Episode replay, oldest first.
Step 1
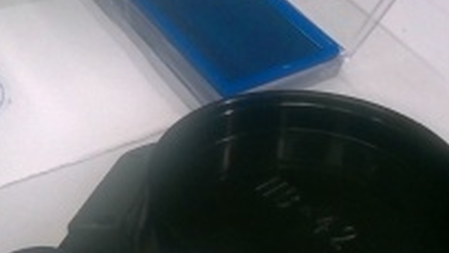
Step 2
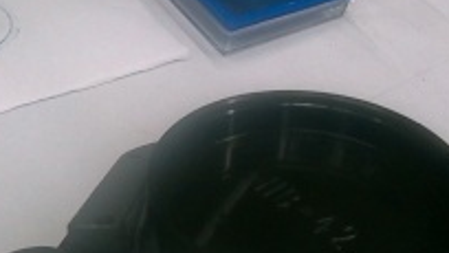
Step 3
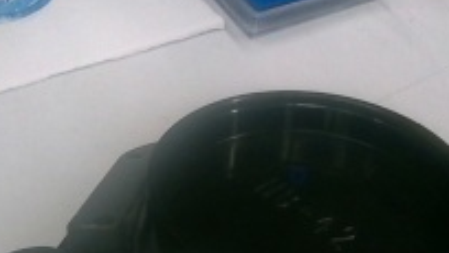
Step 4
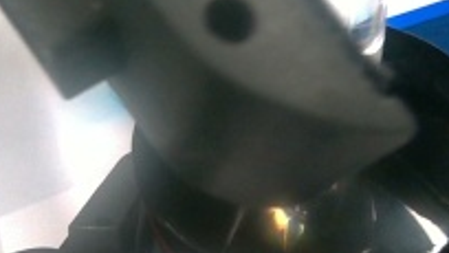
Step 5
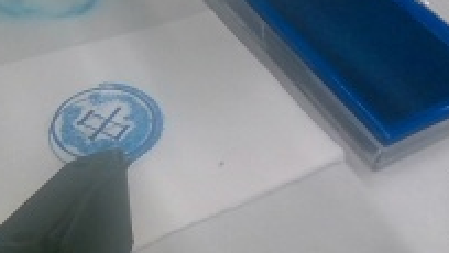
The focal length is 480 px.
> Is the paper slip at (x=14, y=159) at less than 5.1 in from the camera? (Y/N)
N
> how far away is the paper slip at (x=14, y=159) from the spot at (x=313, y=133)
4.5 in
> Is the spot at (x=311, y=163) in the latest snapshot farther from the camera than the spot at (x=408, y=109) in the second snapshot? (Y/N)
N
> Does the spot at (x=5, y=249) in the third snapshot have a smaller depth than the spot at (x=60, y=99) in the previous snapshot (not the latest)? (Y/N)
Y
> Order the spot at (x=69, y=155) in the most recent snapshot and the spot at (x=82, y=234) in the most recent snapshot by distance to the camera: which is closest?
the spot at (x=82, y=234) in the most recent snapshot
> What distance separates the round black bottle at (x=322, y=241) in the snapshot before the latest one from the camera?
2.5 in
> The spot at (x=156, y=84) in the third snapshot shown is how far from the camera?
7.5 in
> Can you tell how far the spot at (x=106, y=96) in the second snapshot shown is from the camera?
7.9 in
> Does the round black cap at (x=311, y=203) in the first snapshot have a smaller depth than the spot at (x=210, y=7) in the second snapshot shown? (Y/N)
Y
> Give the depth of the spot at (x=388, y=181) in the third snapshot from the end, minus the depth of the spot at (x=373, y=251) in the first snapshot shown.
1.0 in
